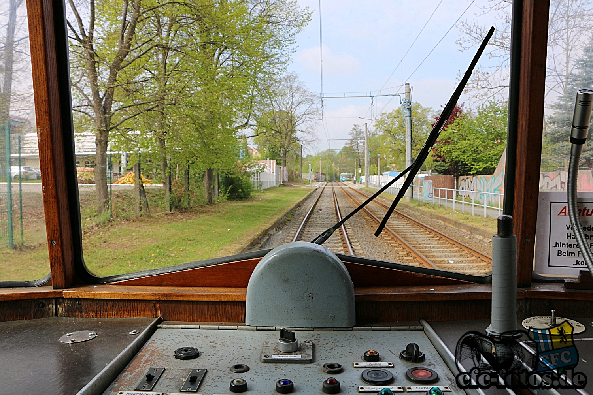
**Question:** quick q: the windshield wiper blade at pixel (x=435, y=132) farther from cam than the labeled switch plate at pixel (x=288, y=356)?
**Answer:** Yes.

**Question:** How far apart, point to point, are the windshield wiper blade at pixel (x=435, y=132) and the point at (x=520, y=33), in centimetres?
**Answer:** Approximately 29.9 cm.

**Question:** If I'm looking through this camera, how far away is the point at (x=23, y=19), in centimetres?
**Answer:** Approximately 120.2 cm.

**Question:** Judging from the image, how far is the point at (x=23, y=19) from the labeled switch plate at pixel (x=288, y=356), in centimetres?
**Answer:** Approximately 98.0 cm.

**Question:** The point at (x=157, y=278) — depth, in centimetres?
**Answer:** Approximately 125.0 cm.

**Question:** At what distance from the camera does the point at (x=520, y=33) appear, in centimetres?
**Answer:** Approximately 117.7 cm.

